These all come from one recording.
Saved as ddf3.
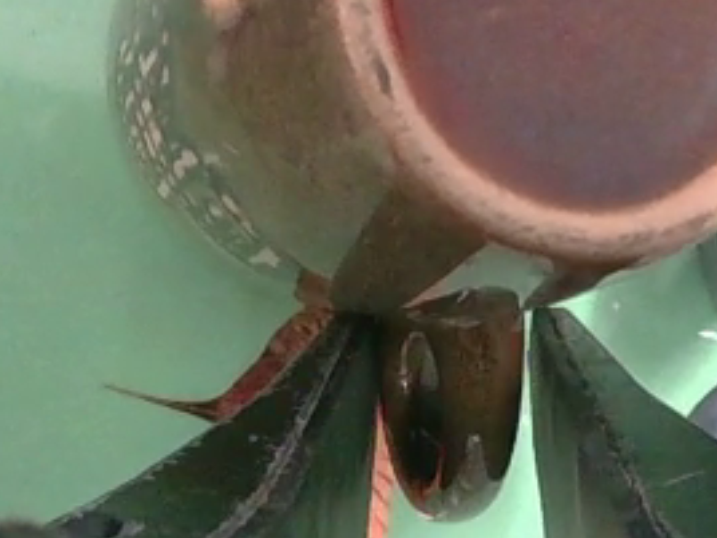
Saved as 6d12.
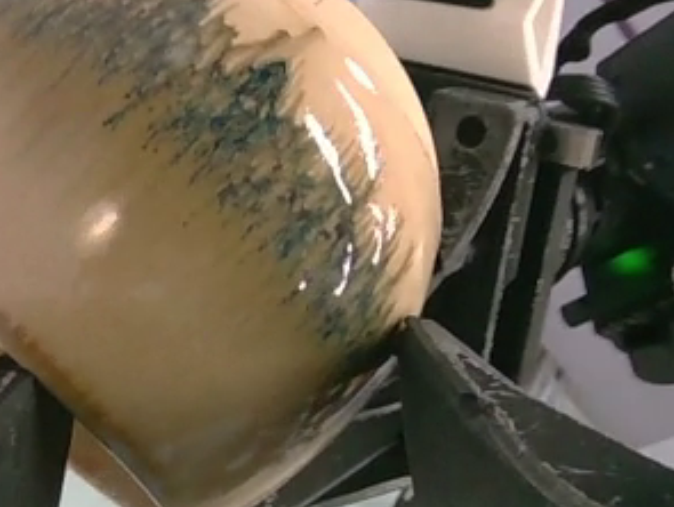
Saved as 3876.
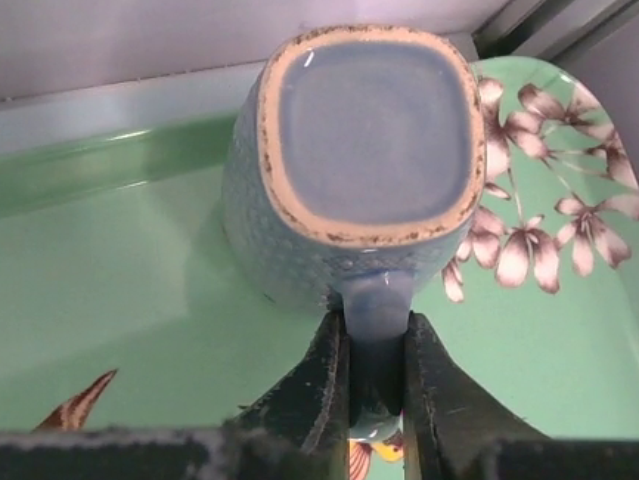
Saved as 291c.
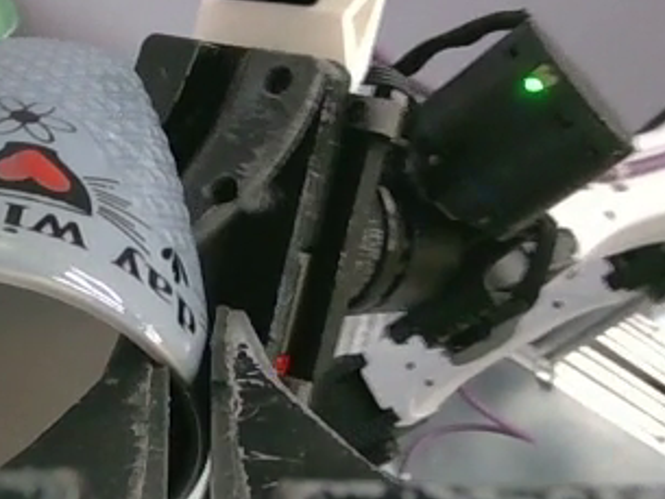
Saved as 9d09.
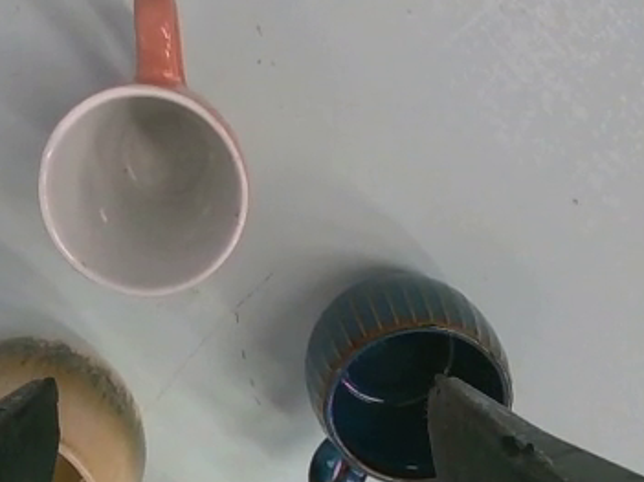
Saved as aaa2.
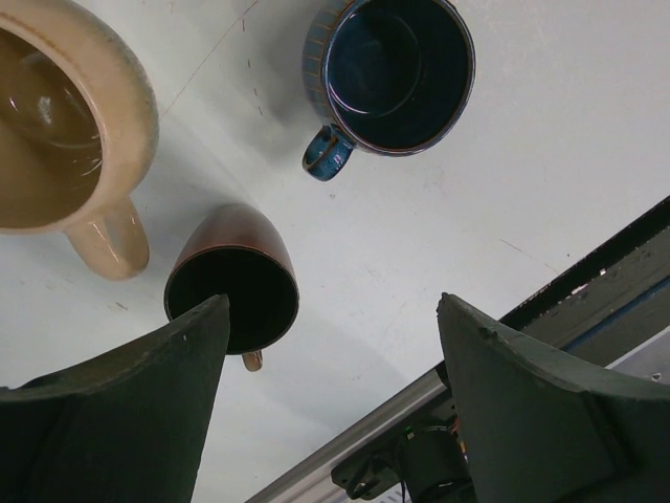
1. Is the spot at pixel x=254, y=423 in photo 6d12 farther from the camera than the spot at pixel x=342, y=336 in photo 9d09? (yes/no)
no
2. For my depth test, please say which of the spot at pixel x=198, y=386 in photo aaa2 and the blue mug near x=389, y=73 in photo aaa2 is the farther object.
blue mug near x=389, y=73 in photo aaa2
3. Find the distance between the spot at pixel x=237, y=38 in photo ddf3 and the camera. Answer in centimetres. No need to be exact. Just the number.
8
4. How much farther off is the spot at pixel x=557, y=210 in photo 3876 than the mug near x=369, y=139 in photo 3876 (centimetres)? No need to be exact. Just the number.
12
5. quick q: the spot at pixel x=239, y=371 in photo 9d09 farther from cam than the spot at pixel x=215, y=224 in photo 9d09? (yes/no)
yes
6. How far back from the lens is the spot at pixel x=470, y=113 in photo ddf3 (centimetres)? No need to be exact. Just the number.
7
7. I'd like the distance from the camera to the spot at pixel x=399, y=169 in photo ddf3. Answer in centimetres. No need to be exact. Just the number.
7
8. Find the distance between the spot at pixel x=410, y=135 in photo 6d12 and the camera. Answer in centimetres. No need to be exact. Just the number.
15
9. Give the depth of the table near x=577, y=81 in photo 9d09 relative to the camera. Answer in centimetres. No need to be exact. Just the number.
32
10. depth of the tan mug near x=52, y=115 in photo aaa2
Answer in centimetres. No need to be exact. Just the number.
22
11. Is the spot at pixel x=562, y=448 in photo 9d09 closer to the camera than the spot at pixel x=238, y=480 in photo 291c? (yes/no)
no
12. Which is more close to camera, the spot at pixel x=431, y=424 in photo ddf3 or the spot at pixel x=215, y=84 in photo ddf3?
spot at pixel x=215, y=84 in photo ddf3
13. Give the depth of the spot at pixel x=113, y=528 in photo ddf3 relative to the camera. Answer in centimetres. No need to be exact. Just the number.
8
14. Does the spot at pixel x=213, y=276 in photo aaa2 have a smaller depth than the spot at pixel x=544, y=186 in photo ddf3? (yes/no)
no
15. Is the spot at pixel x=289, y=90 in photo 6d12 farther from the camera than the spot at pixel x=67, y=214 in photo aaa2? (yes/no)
no
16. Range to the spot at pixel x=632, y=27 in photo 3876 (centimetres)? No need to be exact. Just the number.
22
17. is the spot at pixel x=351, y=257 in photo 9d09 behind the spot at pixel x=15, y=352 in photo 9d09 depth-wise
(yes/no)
yes
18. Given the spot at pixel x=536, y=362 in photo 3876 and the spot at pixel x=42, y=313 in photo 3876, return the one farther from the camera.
spot at pixel x=536, y=362 in photo 3876
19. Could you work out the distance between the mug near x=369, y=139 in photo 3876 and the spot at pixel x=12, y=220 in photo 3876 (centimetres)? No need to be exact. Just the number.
11
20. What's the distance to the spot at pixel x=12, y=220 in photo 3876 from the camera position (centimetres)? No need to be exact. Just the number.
17
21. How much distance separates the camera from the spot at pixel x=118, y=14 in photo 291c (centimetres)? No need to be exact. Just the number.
87
